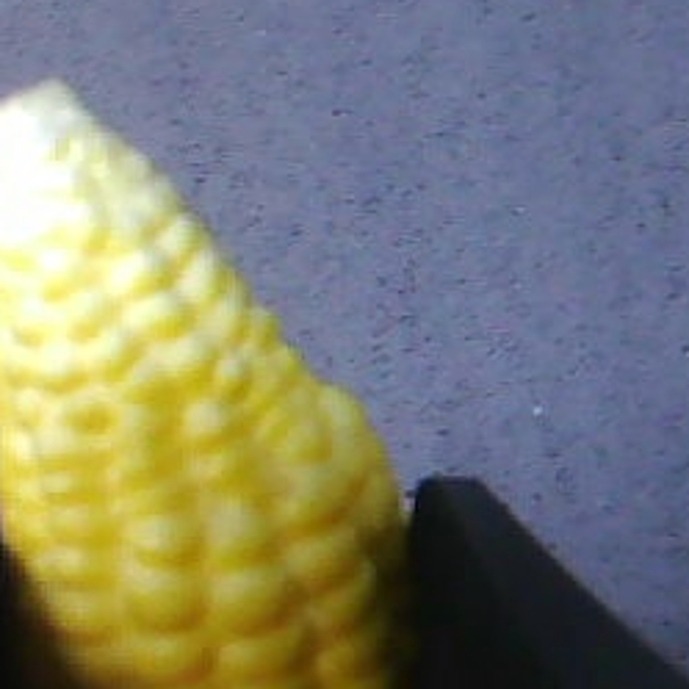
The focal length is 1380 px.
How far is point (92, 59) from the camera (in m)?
0.596
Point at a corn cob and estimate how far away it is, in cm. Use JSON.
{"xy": [197, 502], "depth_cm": 10.6}
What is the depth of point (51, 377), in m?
0.106
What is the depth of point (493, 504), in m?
0.113
